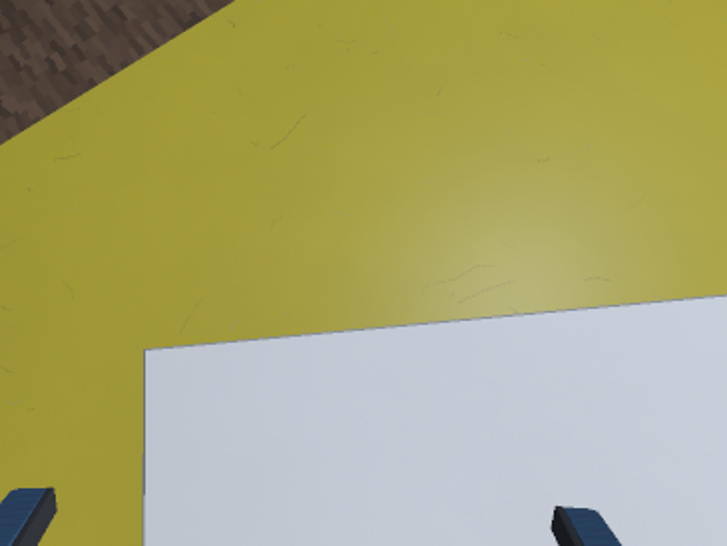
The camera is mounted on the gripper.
the spot at pixel (606, 256) observed depth: 22.4cm
camera-nearest of the spot at pixel (367, 188) and the spot at pixel (646, 465): the spot at pixel (646, 465)
the spot at pixel (188, 533) depth from viewpoint: 15.4cm
the spot at pixel (692, 447) observed depth: 16.1cm
the spot at pixel (347, 485) distance from lens: 15.9cm
Euclidean distance the spot at pixel (606, 256) to the spot at pixel (188, 533): 14.9cm
lens-to-spot at pixel (498, 495) distance: 15.7cm
